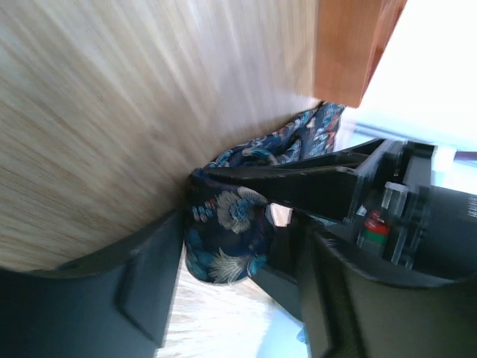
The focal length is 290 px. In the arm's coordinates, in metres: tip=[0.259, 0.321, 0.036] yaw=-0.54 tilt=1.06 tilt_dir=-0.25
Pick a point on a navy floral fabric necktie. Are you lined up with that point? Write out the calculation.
Navy floral fabric necktie: at (229, 233)
Where the gripper would land if lowered vertically: (234, 213)
Error right in the image ≈ -0.021 m
Error up in the image ≈ 0.011 m, after correcting for the viewing angle (in raw pixels, the point is below the landing spot)
Image right, in the arm's axes = (cos(yaw), sin(yaw)) = (cos(-0.54), sin(-0.54)) = (0.858, -0.514)
Image up, in the arm's axes = (-sin(yaw), cos(yaw)) = (0.514, 0.858)
Move = error right × image right + error up × image up = -0.021 × (0.858, -0.514) + 0.011 × (0.514, 0.858) = (-0.012, 0.020) m
Target = tip + move = (0.259, 0.321) + (-0.012, 0.020) = (0.247, 0.341) m
Length of the move = √((-0.012)² + 0.020²) = 0.023 m
Lined up (within 0.02 m)? 0.023 ≥ 0.02, so no
